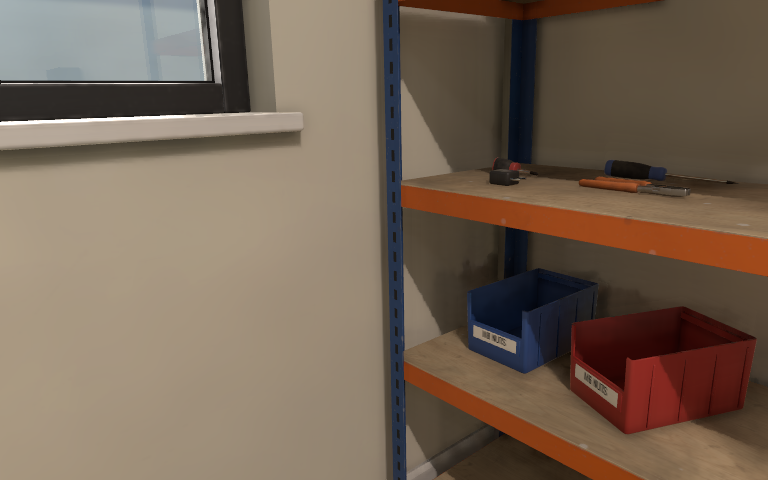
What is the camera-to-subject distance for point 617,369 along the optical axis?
98.7cm

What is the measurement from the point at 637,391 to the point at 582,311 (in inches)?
11.85

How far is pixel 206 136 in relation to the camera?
0.813 metres

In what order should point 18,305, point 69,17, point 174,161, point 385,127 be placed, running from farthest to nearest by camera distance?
point 69,17, point 385,127, point 174,161, point 18,305

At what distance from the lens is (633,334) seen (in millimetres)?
980

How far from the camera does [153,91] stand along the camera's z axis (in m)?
0.870

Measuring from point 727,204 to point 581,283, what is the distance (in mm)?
426

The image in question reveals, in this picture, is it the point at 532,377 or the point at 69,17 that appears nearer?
the point at 532,377

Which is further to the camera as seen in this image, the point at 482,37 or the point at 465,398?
the point at 482,37

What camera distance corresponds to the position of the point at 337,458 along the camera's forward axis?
1.148 meters

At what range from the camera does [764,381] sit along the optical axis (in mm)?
981

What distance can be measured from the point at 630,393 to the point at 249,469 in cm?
66.4

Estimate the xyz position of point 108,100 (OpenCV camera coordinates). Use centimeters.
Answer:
(-41.2, -20.8, 83.0)

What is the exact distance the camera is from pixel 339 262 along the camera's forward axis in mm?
1062

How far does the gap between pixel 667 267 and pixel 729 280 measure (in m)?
0.108

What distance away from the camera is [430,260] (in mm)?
1229

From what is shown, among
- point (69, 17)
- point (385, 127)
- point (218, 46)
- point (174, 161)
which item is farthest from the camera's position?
point (69, 17)

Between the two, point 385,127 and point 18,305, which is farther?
point 385,127

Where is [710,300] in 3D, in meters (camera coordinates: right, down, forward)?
(0.602, 0.112, 1.025)

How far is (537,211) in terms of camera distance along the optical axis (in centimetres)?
79.5

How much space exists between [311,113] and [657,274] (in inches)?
28.87

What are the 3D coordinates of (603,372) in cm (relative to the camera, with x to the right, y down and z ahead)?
(38.7, 23.3, 97.9)

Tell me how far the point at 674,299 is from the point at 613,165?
29.8cm
